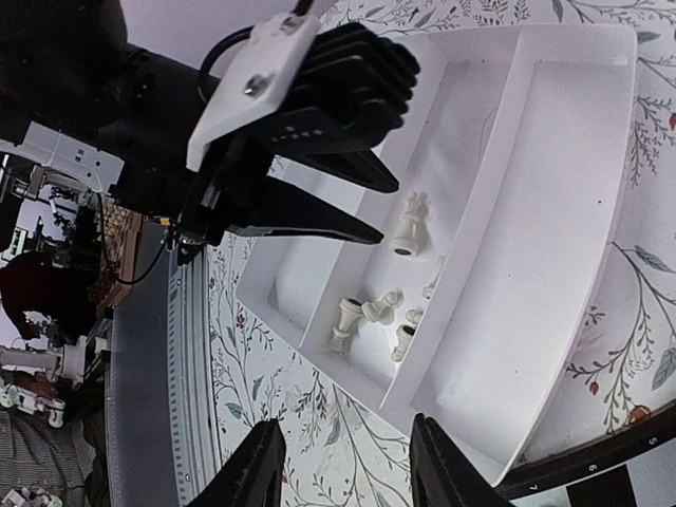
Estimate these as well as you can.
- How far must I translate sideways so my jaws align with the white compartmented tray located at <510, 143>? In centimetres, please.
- Right 11.0 centimetres
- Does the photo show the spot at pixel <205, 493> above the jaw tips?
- No
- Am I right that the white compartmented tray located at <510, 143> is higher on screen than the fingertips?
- Yes
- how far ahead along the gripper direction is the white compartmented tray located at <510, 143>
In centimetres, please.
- ~15.5 centimetres
